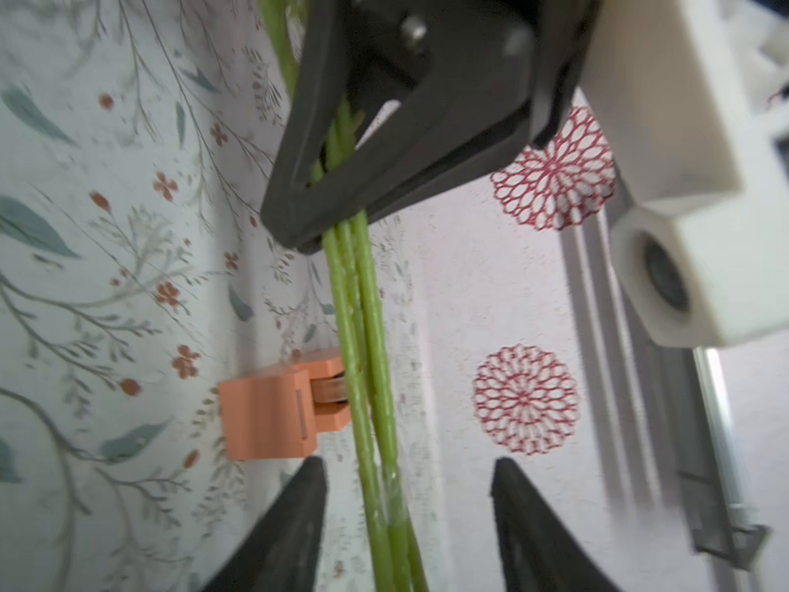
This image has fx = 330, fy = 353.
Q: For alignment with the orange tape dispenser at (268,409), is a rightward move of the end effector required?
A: No
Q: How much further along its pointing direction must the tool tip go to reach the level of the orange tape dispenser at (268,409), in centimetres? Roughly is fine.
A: 8
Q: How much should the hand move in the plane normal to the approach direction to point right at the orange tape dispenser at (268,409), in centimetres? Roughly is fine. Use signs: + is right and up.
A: -8, -5
